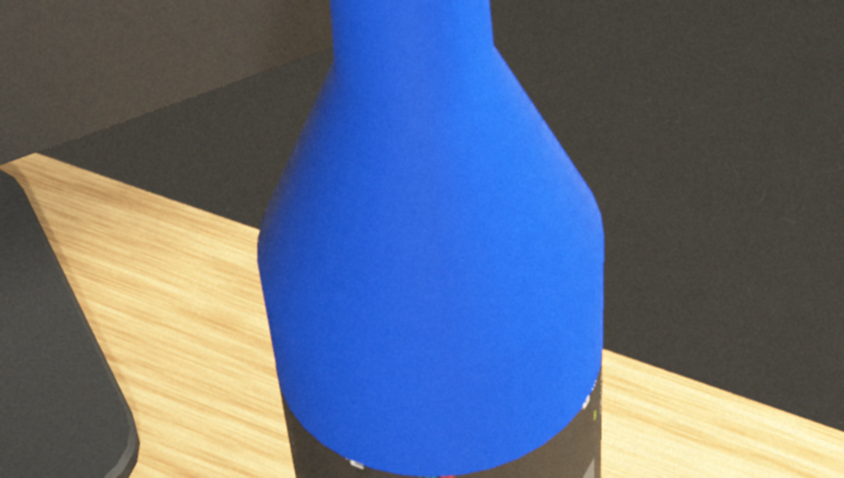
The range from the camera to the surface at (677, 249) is 69.6 in.
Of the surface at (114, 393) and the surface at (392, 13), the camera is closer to the surface at (392, 13).
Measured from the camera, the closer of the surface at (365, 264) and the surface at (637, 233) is the surface at (365, 264).
